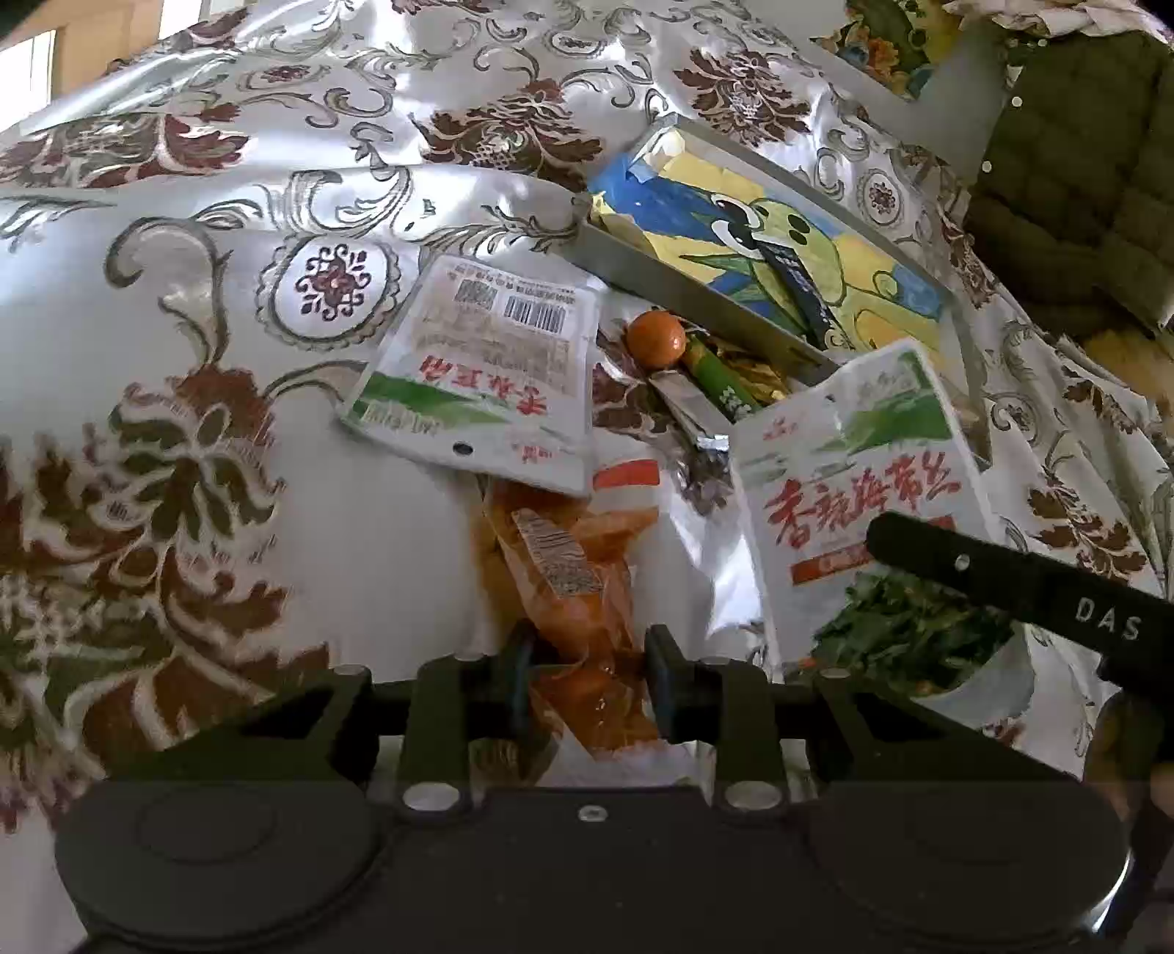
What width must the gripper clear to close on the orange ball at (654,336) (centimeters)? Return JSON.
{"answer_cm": 3.4}
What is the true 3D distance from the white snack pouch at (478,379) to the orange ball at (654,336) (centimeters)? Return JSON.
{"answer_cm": 11.9}
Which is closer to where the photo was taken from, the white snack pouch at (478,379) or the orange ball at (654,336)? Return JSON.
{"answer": "white snack pouch"}
